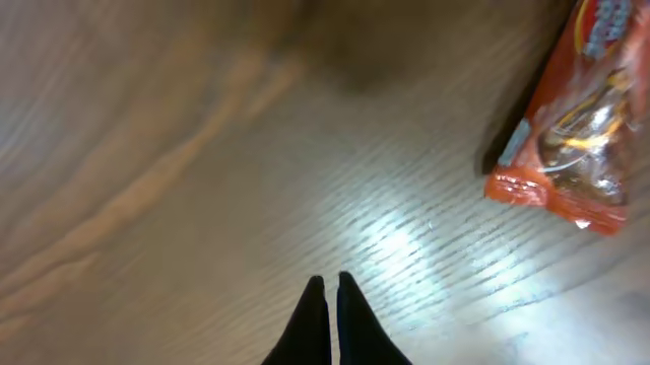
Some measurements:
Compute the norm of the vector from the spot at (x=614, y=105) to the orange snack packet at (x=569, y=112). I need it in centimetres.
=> 1.4 cm
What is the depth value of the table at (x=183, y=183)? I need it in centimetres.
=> 18.6 cm
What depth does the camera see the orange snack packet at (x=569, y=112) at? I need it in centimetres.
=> 12.6 cm
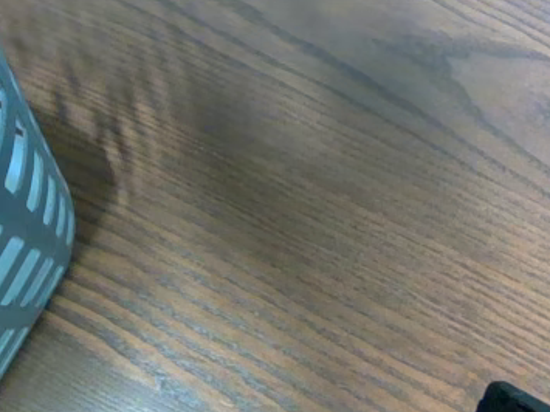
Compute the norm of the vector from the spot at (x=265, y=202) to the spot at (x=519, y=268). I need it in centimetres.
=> 15.2 cm
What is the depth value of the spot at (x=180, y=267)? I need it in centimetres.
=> 27.9 cm
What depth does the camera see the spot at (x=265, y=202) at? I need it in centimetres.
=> 29.5 cm
